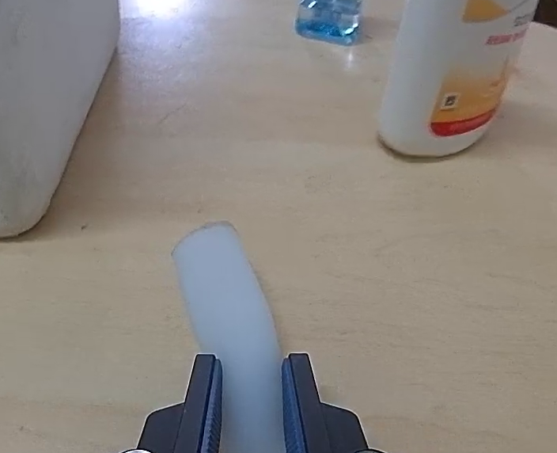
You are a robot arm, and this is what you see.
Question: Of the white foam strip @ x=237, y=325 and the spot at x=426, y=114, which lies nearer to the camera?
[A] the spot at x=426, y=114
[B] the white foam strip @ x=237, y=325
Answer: B

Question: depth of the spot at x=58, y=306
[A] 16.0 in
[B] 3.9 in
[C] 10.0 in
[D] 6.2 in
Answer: D

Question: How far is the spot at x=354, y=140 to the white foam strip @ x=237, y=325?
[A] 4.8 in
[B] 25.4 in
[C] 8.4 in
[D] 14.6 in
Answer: A

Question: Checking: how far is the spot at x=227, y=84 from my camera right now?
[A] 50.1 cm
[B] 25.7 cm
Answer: B

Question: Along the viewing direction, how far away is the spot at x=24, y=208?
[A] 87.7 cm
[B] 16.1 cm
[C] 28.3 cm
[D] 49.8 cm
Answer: B

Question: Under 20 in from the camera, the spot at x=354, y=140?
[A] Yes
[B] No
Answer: A

